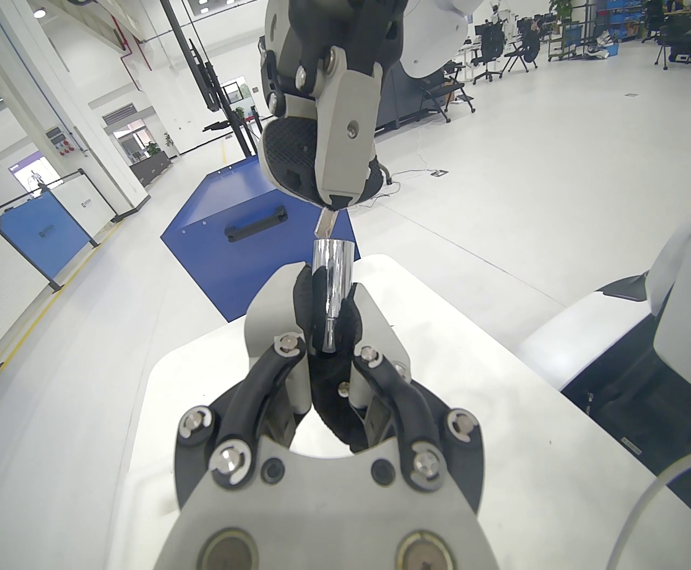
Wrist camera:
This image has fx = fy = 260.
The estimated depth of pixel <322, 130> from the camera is 0.10 meters.
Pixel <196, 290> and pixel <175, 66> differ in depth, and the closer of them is pixel <196, 290>.
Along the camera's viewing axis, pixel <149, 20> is 4.66 meters out.
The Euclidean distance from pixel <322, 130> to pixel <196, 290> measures 2.23 meters.
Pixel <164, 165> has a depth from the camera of 6.29 meters.
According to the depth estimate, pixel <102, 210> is 4.67 meters from the camera.
